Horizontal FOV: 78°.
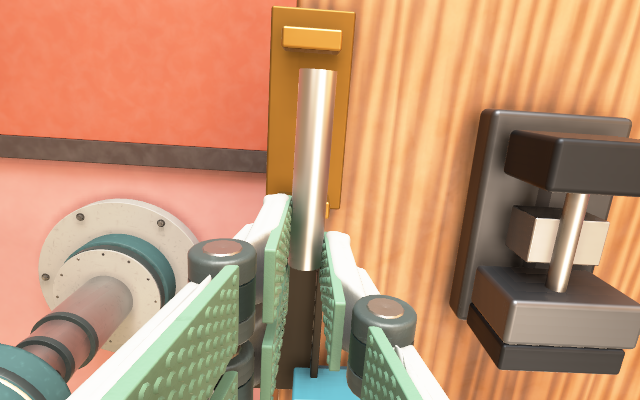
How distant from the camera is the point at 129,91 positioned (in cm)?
118.0

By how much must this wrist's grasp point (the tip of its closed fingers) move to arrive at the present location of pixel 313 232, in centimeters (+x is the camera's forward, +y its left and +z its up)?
(0.4, -0.4, 1.8)

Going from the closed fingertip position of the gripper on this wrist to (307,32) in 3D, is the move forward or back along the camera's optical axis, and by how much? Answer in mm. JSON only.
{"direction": "forward", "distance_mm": 212}

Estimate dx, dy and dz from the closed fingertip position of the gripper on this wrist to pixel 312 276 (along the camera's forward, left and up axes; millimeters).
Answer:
(331, 3, -65)

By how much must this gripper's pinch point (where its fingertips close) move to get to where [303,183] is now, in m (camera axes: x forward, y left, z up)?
(-0.002, 0.000, 0.040)

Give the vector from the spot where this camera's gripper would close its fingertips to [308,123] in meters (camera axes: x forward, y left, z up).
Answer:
(-0.008, -0.002, 0.065)

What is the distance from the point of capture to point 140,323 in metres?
1.24

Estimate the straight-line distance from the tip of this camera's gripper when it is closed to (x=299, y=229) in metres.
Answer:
0.02

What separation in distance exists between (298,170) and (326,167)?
1.2 cm

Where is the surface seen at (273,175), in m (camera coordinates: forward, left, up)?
(0.461, 0.054, 0.029)

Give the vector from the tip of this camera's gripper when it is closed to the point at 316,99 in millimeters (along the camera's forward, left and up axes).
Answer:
(-11, -5, 74)

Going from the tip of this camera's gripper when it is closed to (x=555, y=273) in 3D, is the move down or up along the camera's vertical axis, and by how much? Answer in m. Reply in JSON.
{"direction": "down", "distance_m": 0.044}

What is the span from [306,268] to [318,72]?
0.281 ft

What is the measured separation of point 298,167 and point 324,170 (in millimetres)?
11

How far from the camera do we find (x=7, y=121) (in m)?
1.20

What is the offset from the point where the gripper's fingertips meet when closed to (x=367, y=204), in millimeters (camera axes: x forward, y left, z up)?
(319, -66, 27)

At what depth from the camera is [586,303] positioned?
393mm

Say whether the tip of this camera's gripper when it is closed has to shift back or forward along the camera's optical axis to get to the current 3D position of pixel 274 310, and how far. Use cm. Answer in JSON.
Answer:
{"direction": "back", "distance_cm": 4.4}

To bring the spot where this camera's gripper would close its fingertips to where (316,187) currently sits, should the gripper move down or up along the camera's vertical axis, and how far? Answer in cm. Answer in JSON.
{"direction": "up", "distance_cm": 3.8}

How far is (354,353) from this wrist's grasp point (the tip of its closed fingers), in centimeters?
5.6
